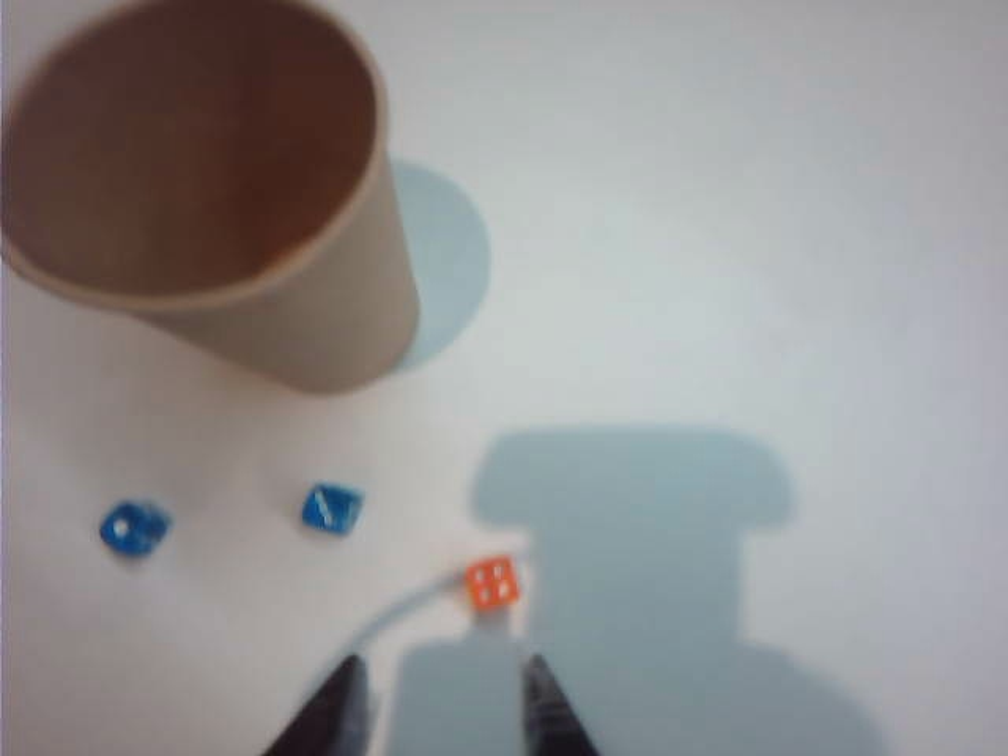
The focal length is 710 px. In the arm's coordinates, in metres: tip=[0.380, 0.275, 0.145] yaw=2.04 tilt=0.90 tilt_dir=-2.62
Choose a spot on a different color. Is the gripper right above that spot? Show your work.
Different color: pixel (493, 586)
Spot straight below the gripper: (503, 647)
Error right in the picture ≈ -0.002 m
Error up in the picture ≈ 0.014 m
Picture right, in the arm's axes = (cos(yaw), sin(yaw)) = (cos(2.04), sin(2.04)) = (-0.452, 0.892)
Picture up, in the arm's axes = (-sin(yaw), cos(yaw)) = (-0.892, -0.452)
Move = error right × picture right + error up × picture up = -0.002 × (-0.452, 0.892) + 0.014 × (-0.892, -0.452) = (-0.012, -0.008) m
New position = tip + move = (0.380, 0.275) + (-0.012, -0.008) = (0.368, 0.267) m
Distance to move = √((-0.012)² + (-0.008)²) = 0.014 m
Lined up (within 0.02 m)? 0.014 < 0.02, so yes
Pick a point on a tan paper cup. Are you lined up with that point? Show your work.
Tan paper cup: pixel (221, 205)
Spot straight below the gripper: (503, 647)
Error right in the picture ≈ -0.077 m
Error up in the picture ≈ 0.111 m
Picture right, in the arm's axes = (cos(yaw), sin(yaw)) = (cos(2.04), sin(2.04)) = (-0.452, 0.892)
Picture up, in the arm's axes = (-sin(yaw), cos(yaw)) = (-0.892, -0.452)
Move = error right × picture right + error up × picture up = -0.077 × (-0.452, 0.892) + 0.111 × (-0.892, -0.452) = (-0.064, -0.119) m
New position = tip + move = (0.380, 0.275) + (-0.064, -0.119) = (0.316, 0.156) m
Distance to move = √((-0.064)² + (-0.119)²) = 0.135 m
Lined up (within 0.02 m)? 0.135 ≥ 0.02, so no
